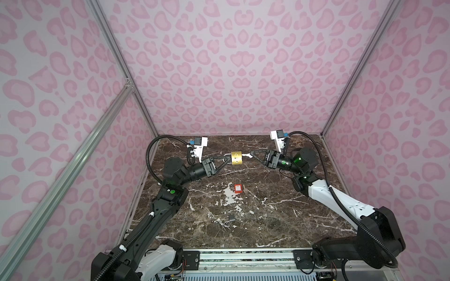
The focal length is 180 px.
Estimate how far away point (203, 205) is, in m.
0.909
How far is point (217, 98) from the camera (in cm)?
105.8
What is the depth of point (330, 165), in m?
1.061
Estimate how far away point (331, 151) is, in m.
1.195
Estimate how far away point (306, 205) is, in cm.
90.4
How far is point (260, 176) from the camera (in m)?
1.015
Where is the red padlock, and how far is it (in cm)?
(238, 188), 94.9 cm
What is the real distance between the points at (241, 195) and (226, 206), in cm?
9.9
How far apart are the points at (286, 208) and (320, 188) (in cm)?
37.3
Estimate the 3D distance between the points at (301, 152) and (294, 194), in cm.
44.2
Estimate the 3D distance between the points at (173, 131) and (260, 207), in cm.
79.1
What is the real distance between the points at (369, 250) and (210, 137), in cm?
98.6
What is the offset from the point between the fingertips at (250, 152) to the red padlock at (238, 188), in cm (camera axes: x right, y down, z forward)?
-3.3, 19.9, 27.2
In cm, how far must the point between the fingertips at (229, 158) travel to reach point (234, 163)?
2.4
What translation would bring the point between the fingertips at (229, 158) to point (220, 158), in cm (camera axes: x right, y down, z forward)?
-3.4, 0.1, -1.8
